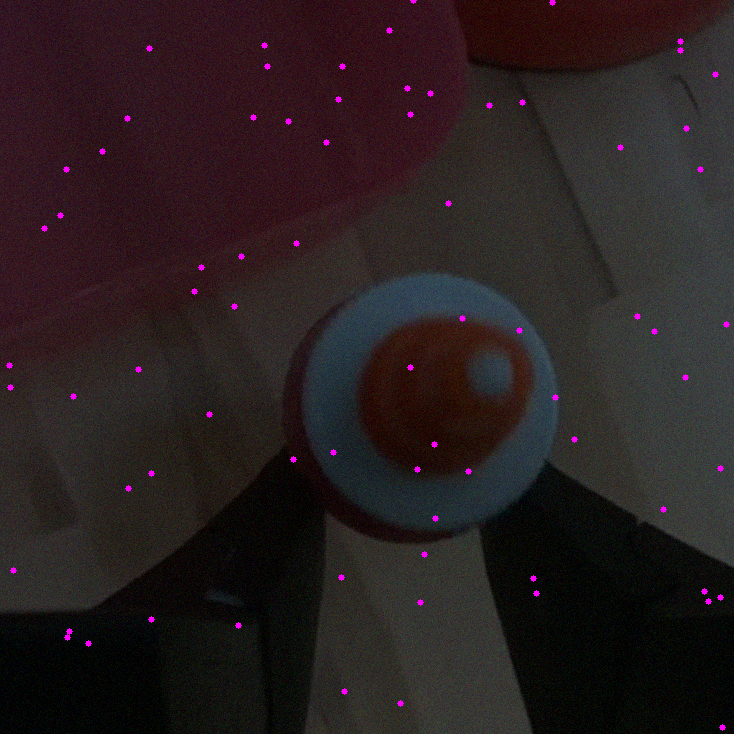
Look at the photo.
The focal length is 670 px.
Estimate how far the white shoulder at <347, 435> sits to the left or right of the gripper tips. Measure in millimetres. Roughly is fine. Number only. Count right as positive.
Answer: -11
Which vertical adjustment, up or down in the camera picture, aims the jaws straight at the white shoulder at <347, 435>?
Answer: up
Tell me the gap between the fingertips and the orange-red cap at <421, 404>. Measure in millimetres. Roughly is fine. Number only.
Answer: 46
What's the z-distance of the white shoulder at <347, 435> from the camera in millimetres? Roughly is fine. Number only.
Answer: 68
